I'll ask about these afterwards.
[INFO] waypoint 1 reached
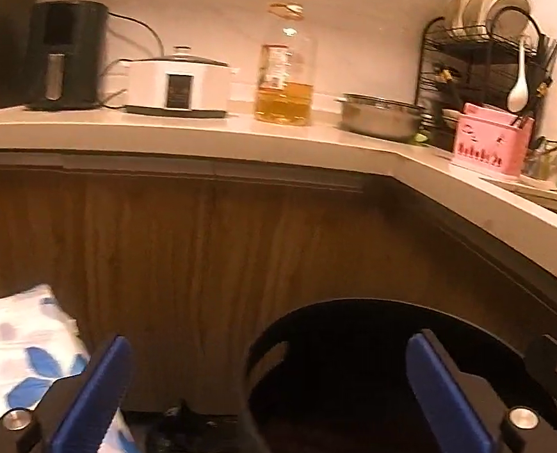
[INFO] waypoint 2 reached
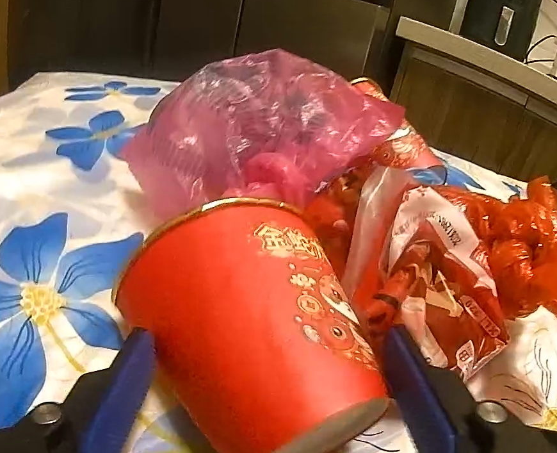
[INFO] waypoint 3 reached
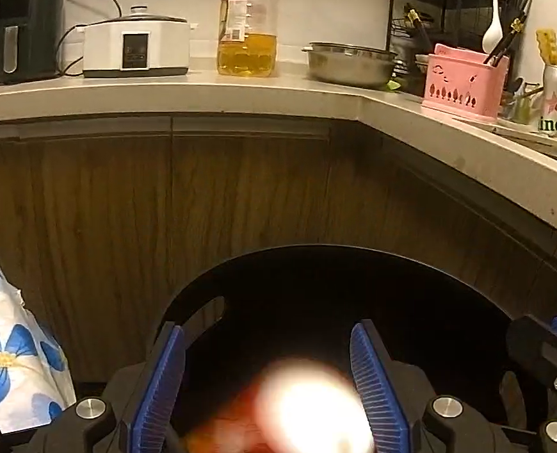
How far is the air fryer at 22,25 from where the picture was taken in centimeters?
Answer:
73.7cm
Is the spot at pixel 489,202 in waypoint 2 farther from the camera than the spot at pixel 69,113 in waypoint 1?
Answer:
No
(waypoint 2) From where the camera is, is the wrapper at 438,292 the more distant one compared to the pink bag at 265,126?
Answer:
No
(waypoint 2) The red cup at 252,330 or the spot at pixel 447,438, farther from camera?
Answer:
The red cup at 252,330
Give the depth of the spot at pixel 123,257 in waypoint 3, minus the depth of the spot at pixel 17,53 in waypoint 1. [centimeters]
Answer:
-19.0cm
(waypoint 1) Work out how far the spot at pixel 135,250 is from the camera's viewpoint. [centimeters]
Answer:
73.2cm
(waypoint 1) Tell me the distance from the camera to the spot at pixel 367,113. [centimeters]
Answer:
106.5cm
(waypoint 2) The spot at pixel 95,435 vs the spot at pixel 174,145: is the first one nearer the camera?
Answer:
Yes
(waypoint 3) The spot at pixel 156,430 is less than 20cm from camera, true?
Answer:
Yes
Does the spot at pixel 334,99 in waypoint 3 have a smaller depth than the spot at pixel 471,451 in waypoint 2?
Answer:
No
